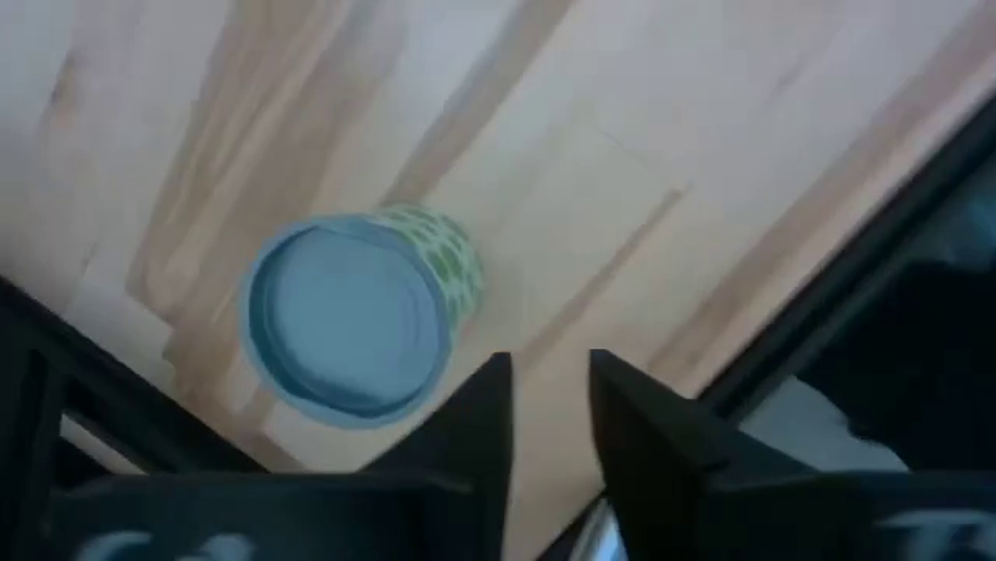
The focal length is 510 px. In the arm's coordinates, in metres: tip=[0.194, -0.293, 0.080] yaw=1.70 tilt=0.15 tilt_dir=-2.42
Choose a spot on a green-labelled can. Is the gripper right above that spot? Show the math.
Green-labelled can: at (357, 318)
Where the gripper would land: (549, 282)
Gap right in the picture ~ -0.058 m
Gap up in the picture ~ -0.001 m
Picture right, in the arm's axes = (cos(yaw), sin(yaw)) = (cos(1.70), sin(1.70)) = (-0.129, 0.992)
Picture up, in the arm's axes = (-sin(yaw), cos(yaw)) = (-0.992, -0.129)
Move = gap right * picture right + gap up * picture up = -0.058 * (-0.129, 0.992) + (-0.001) * (-0.992, -0.129) = (0.008, -0.057) m
Target = tip + move = (0.194, -0.293) + (0.008, -0.057) = (0.202, -0.350) m
Length of the move = sqrt(0.008**2 + (-0.057)**2) = 0.058 m
Lined up (within 0.02 m)? 0.058 >= 0.02, so no
